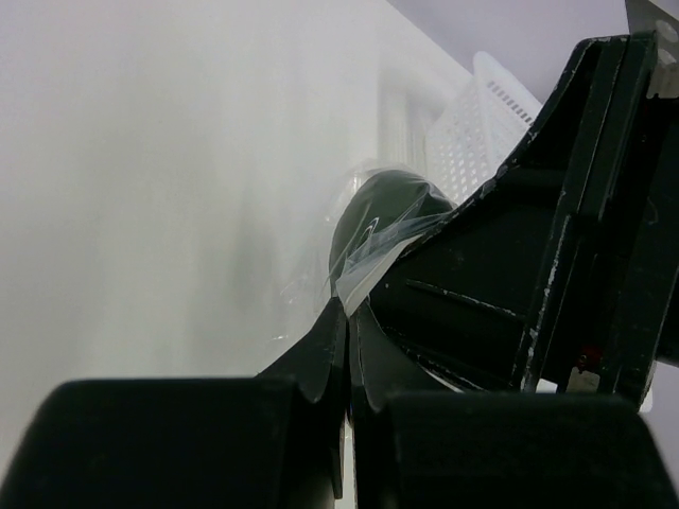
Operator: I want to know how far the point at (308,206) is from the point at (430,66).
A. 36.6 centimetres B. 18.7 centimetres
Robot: A.
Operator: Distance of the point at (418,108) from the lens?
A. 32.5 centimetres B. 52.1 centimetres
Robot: B.
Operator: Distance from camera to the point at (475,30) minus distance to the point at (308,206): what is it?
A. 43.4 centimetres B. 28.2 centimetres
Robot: B.
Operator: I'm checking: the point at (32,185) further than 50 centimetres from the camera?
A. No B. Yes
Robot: A.
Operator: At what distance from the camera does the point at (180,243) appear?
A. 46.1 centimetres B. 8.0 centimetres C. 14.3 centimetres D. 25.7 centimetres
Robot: D.
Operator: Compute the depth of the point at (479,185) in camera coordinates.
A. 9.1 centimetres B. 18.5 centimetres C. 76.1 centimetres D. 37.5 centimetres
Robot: D.
